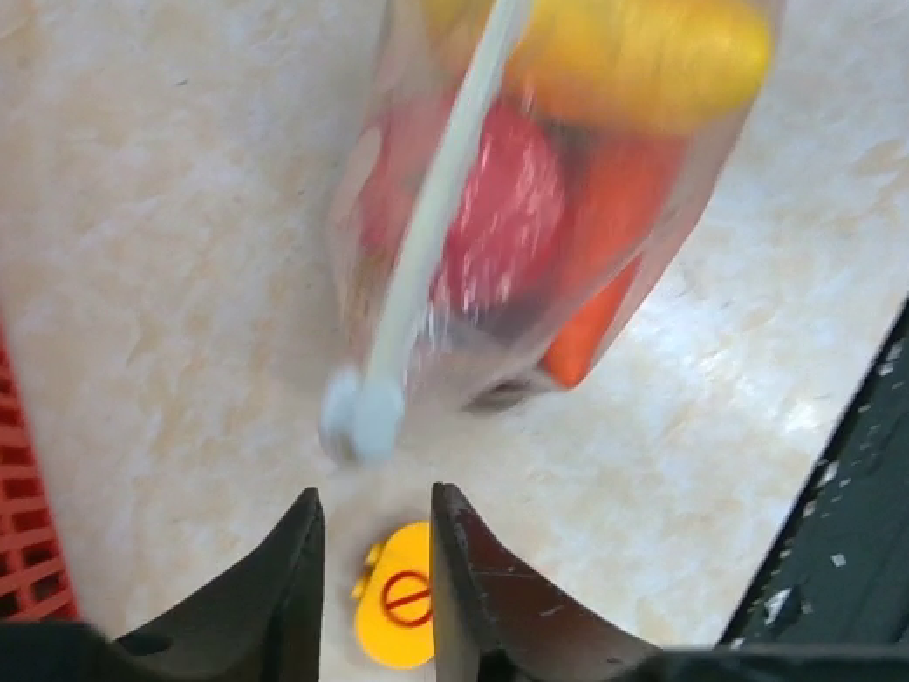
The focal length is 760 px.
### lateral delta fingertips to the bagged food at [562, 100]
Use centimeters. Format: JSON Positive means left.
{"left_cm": -5}

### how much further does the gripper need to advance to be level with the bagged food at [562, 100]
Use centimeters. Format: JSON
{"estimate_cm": 13}

